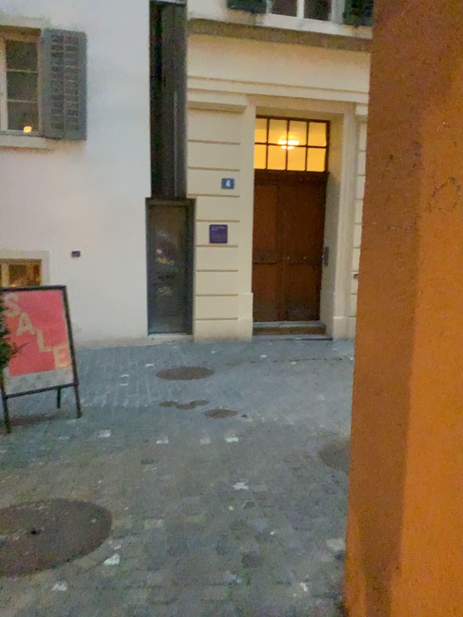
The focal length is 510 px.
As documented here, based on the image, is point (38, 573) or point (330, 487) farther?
point (330, 487)

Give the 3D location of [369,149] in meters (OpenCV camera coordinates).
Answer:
(0.44, -0.48, 1.62)

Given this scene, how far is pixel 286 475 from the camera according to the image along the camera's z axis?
3.09m

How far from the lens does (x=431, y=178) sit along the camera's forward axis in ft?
4.06

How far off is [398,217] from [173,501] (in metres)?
2.02

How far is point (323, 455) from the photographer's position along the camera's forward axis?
338 centimetres

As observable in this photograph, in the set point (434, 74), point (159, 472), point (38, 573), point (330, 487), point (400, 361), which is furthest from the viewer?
point (159, 472)

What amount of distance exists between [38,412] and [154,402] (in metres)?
0.99

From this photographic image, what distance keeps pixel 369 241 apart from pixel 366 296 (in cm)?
18

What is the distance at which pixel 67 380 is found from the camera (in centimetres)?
444

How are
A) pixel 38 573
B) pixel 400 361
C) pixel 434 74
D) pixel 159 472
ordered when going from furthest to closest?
pixel 159 472
pixel 38 573
pixel 400 361
pixel 434 74

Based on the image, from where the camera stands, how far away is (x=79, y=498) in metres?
2.79

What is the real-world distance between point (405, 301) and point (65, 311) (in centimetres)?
373

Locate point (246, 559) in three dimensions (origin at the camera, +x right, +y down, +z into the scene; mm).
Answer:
(67, 1115, 2213)

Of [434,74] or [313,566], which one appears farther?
[313,566]

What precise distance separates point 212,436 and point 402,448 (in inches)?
101

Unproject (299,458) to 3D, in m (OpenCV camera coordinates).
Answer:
(0.45, 1.02, 3.34)

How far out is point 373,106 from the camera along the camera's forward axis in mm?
1606

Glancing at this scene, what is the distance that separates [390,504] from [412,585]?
0.21 metres

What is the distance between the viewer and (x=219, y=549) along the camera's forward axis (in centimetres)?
229

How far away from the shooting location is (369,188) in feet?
5.33

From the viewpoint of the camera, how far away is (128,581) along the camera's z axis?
2061mm
